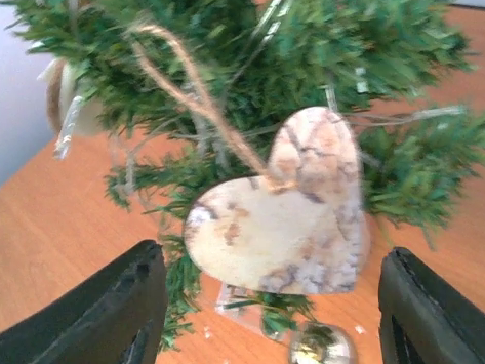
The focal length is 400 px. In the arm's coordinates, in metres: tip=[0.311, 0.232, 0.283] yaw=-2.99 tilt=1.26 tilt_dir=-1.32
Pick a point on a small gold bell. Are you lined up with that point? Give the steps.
Small gold bell: at (320, 347)
Going straight down, the gripper lands: below the picture
Error right in the picture ~ -0.022 m
Error up in the picture ~ 0.014 m
Picture right, in the arm's axes = (cos(yaw), sin(yaw)) = (cos(-2.99), sin(-2.99)) = (-0.989, -0.151)
Picture up, in the arm's axes = (-sin(yaw), cos(yaw)) = (0.151, -0.989)
Move = error right * picture right + error up * picture up = -0.022 * (-0.989, -0.151) + 0.014 * (0.151, -0.989) = (0.024, -0.011) m
Goal = tip + move = (0.311, 0.232) + (0.024, -0.011) = (0.335, 0.221) m
Distance to move = sqrt(0.024**2 + (-0.011)**2) = 0.026 m
Lined up (within 0.02 m)? 0.026 >= 0.02, so no
